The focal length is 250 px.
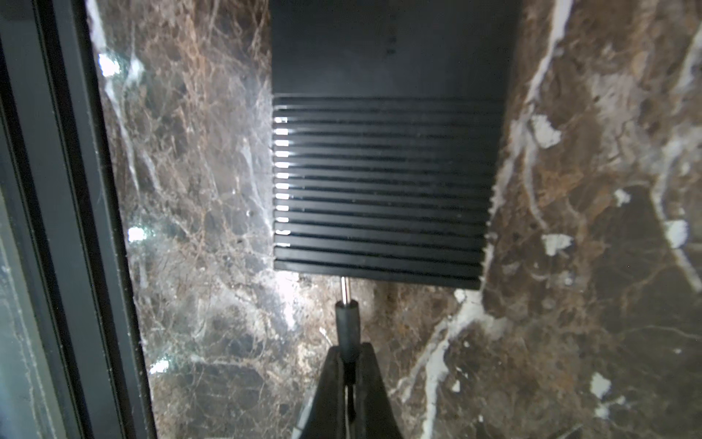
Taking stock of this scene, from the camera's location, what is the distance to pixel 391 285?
10.6 cm

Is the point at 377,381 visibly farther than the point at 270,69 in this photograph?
No

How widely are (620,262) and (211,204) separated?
167mm

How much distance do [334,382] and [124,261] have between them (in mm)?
121

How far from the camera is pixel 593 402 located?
10.5cm

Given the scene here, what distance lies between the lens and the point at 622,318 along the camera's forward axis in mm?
97

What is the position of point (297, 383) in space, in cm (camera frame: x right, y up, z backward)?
(-2.7, -7.8, -12.2)

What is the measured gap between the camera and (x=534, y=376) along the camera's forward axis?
0.348ft

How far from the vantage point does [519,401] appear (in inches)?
4.30

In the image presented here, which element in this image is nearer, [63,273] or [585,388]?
[585,388]

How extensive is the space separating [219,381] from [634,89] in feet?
0.683

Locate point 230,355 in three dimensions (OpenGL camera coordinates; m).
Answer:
(-0.061, -0.065, -0.124)

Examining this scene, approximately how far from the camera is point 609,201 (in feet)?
0.293

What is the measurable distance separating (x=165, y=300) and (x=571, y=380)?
0.190 metres

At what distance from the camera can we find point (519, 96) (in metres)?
0.086

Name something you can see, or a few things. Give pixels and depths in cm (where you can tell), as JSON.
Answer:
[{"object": "plug", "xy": [347, 319], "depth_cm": 7.5}, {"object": "switch", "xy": [388, 171]}]

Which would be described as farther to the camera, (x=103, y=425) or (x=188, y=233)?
(x=103, y=425)

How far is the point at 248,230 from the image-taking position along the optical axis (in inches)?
4.32
